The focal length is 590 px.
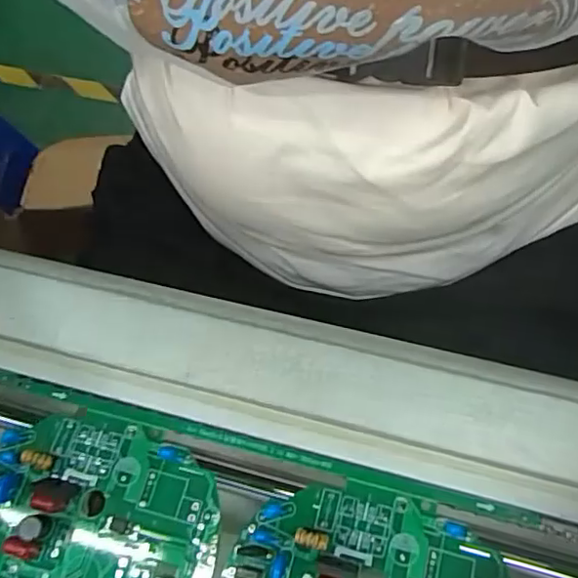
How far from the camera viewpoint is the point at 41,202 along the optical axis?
3.305ft

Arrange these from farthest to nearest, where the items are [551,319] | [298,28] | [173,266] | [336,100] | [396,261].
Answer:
[173,266], [551,319], [396,261], [336,100], [298,28]

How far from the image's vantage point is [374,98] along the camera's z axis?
0.885ft

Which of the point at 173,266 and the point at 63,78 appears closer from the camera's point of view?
the point at 173,266

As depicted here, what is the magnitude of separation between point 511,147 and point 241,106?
132 millimetres

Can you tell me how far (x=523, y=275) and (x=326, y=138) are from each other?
211mm

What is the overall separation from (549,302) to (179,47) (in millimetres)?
295

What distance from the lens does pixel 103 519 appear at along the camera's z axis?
0.22 meters

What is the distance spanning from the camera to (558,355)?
387 mm

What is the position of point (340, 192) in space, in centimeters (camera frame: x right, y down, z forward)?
(2.7, -4.9, 29.6)

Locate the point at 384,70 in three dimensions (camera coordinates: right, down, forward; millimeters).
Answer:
(45, -101, 270)

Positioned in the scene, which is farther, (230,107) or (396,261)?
(396,261)

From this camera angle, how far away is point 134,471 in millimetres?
226

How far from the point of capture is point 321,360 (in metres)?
0.22

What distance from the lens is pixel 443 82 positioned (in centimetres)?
26.9

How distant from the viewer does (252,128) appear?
0.29 meters

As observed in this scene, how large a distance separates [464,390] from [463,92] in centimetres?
14.2

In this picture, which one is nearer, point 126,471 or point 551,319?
point 126,471

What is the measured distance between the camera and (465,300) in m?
0.44

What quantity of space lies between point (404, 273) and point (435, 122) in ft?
0.39

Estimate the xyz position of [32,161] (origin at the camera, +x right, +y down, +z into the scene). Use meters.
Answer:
(-0.438, -0.220, 1.046)

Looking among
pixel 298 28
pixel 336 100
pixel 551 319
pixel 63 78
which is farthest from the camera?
pixel 63 78

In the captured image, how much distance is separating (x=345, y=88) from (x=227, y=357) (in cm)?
13.7
